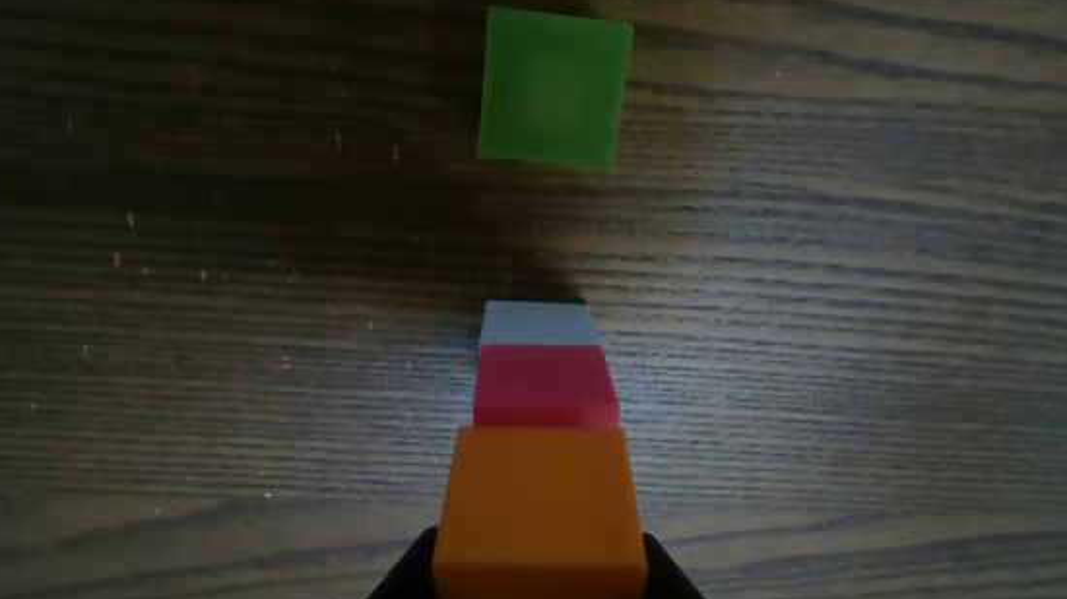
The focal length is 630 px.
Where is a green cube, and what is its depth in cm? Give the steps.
Position in the image: (553, 86)
Endpoints: (484, 81), (621, 97)
Apparent size = sqrt((621 - 484)^2 + (97 - 81)^2) = 138 px
True size: about 2.5 cm
Depth = focal length * true size / apparent size = 630 * 2.5 / 138 = 11.4 cm
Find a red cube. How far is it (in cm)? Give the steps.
Position in the image: (544, 388)
Endpoints: (476, 386), (614, 386)
Apparent size = 614 - 476 = 138 px
True size: about 2.5 cm
Depth = focal length * true size / apparent size = 630 * 2.5 / 138 = 11.4 cm
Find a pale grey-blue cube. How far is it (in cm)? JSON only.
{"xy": [540, 324], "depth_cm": 14.2}
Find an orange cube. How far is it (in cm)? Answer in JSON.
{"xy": [540, 541], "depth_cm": 7.9}
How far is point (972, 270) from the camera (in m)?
0.154
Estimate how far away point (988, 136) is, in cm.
14.3
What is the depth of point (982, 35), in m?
0.135
